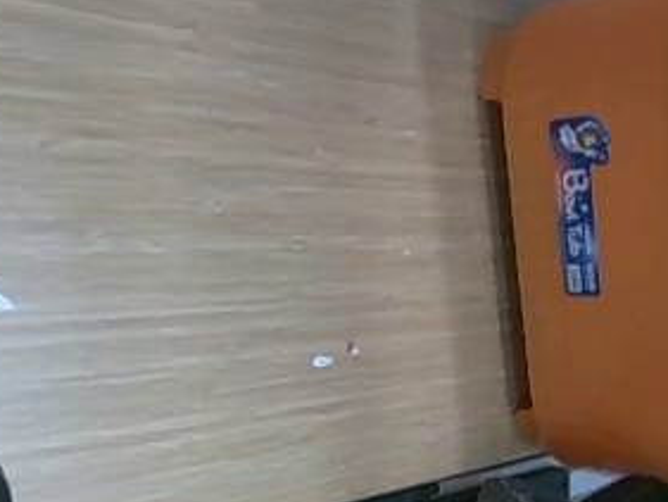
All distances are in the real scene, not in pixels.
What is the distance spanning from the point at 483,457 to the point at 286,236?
0.26 metres

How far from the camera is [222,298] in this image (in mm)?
530

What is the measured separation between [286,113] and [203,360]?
156 millimetres

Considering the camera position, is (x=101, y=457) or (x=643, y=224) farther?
(x=643, y=224)

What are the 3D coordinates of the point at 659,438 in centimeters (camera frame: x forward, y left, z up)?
(62.2, -21.6, -12.5)

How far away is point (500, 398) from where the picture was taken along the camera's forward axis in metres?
0.72

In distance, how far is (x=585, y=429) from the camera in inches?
26.44

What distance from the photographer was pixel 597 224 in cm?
64.1

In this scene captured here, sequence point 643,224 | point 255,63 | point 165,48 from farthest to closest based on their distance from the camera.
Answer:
point 643,224, point 255,63, point 165,48

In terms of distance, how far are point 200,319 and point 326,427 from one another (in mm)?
122

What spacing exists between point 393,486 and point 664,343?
199 mm

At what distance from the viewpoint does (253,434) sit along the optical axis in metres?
0.54

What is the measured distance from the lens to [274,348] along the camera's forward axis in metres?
0.56

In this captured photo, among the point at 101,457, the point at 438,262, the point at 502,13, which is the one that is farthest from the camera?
the point at 502,13

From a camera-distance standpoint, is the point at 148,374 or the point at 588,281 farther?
the point at 588,281

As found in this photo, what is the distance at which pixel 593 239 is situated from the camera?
0.64 m

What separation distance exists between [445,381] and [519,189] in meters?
0.15

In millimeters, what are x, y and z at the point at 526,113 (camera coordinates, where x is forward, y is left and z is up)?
(675, -132, 94)

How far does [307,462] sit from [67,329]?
0.19 meters

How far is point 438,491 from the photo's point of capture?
66.1 centimetres

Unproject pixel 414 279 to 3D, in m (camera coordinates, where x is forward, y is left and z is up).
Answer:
(0.648, -0.055, -0.021)

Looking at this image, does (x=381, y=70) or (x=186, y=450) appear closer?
(x=186, y=450)

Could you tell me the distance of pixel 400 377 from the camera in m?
0.64
